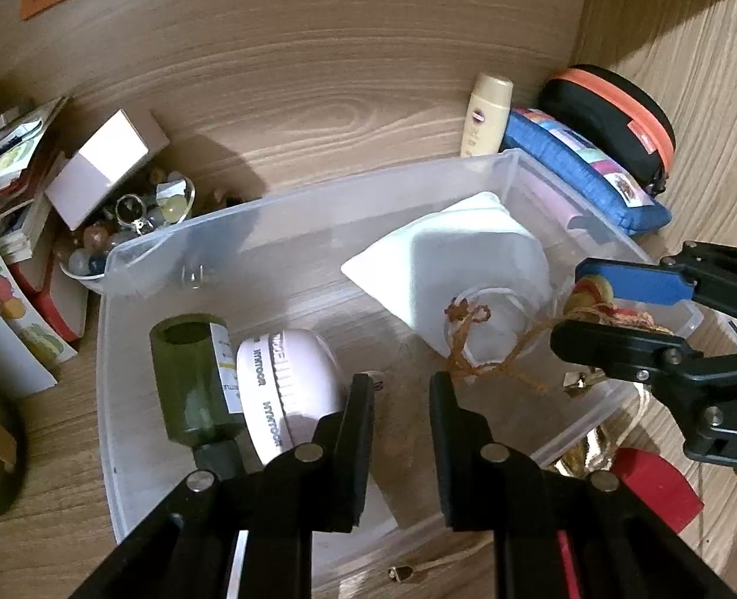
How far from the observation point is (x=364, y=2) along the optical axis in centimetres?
20.8

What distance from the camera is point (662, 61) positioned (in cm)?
20.3

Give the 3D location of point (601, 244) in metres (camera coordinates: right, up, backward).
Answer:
(0.134, 0.032, -0.174)

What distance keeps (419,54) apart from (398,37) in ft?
0.09

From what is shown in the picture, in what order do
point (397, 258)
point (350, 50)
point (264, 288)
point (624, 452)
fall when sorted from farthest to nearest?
point (350, 50)
point (264, 288)
point (397, 258)
point (624, 452)

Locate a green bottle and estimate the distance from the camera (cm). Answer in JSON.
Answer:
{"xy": [187, 378], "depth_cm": 13.6}

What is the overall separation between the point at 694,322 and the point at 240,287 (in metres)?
0.25

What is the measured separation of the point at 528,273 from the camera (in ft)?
0.55

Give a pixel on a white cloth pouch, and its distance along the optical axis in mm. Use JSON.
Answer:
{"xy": [463, 243], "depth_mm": 180}

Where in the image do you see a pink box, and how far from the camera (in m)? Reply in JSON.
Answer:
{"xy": [105, 167], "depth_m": 0.155}

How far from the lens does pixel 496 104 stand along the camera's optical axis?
27.8cm

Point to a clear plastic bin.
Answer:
[311,208]

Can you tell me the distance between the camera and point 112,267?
13.9 cm

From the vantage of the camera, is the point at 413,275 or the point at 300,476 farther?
the point at 413,275

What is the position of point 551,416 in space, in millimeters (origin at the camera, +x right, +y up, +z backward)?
(101, -66, -174)

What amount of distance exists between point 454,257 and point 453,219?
28 millimetres

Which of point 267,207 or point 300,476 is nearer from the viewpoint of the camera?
point 300,476

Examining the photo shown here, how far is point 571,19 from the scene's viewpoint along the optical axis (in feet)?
0.86

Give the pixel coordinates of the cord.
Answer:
(498,366)

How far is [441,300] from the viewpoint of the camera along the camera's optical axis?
0.577 ft

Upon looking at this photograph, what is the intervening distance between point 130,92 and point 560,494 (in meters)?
0.31

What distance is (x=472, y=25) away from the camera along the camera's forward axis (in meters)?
0.25
